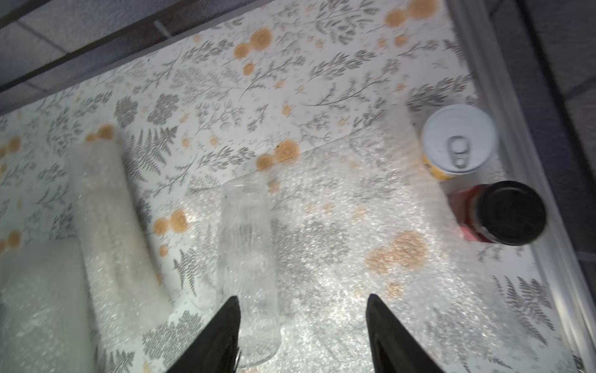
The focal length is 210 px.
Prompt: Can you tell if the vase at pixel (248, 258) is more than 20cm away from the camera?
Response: Yep.

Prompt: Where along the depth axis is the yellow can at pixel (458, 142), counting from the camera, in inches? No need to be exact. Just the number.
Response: 9

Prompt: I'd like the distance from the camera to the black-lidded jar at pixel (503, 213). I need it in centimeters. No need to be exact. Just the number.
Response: 19

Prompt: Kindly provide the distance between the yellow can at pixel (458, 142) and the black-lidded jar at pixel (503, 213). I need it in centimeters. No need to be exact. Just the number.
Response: 8

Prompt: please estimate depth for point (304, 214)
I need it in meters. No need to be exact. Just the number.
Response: 0.32

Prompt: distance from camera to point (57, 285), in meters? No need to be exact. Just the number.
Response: 0.34

